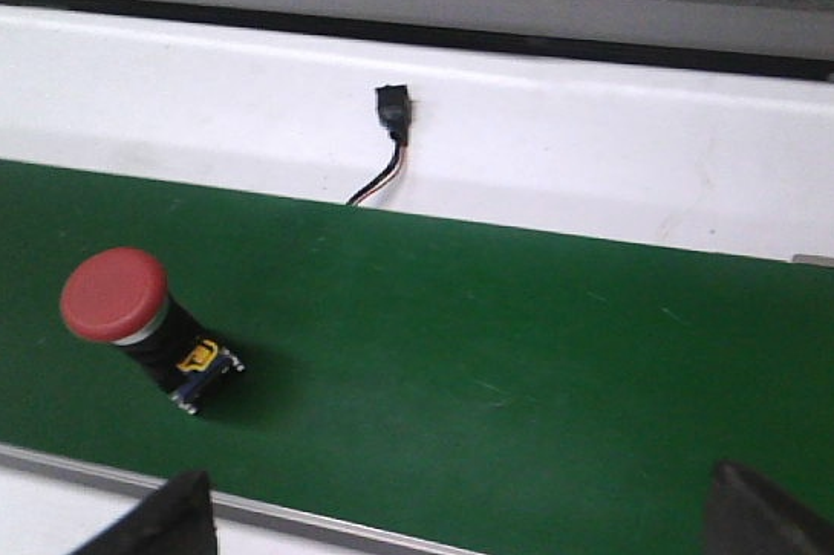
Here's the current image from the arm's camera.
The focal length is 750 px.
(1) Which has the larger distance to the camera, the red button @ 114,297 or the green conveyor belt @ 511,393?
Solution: green conveyor belt
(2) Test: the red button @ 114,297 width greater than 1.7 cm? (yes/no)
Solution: Yes
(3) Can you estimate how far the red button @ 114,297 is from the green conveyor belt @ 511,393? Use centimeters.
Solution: 15.4
